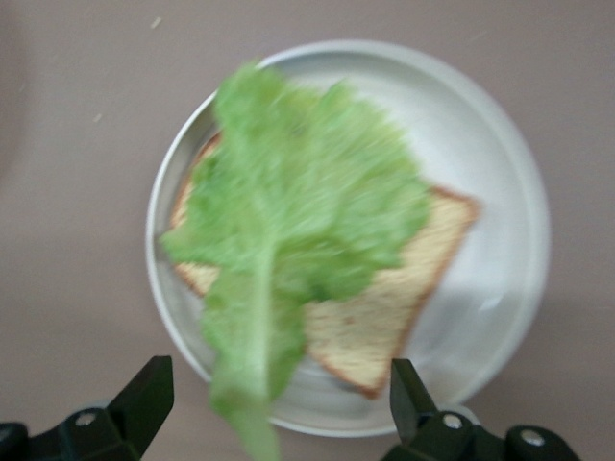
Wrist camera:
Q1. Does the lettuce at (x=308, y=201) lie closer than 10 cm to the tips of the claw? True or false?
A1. true

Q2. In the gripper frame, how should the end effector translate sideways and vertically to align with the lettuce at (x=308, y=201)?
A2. right: 1.1 cm / up: 7.3 cm

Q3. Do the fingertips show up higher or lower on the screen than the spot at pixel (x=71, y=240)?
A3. lower

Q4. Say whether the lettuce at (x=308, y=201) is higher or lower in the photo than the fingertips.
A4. higher

